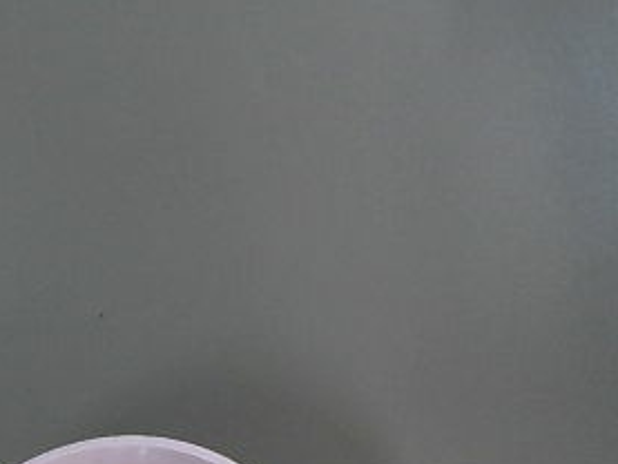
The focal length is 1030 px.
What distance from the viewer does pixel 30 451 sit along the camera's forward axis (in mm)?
515

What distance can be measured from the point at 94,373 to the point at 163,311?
0.046 m

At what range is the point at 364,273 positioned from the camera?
47.9 cm

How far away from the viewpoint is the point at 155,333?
0.512m

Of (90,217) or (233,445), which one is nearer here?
(233,445)

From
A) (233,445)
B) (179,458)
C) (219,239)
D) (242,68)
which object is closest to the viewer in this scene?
(179,458)

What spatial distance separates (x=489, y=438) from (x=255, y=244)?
0.503ft

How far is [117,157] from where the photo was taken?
1.839ft

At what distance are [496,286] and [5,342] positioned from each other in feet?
0.843

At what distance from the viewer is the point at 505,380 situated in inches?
17.08

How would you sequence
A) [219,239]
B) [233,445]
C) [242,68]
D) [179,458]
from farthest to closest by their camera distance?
1. [242,68]
2. [219,239]
3. [233,445]
4. [179,458]

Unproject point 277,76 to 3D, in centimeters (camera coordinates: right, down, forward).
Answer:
(-1.5, -7.9, 53.9)

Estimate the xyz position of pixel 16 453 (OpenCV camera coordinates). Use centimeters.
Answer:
(-14.2, 10.9, 51.8)

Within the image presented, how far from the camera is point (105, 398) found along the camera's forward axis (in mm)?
509

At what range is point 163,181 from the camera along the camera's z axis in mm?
543

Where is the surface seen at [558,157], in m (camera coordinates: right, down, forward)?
(0.113, -0.034, 0.462)

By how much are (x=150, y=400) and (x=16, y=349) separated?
8.6cm

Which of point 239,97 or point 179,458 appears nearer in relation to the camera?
point 179,458

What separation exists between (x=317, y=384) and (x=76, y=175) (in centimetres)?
18.8

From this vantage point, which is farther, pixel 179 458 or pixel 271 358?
pixel 271 358

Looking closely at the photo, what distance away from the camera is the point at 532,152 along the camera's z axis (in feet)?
1.536

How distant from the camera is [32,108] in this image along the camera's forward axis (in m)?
0.596

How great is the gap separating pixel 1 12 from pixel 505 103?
31.4 centimetres
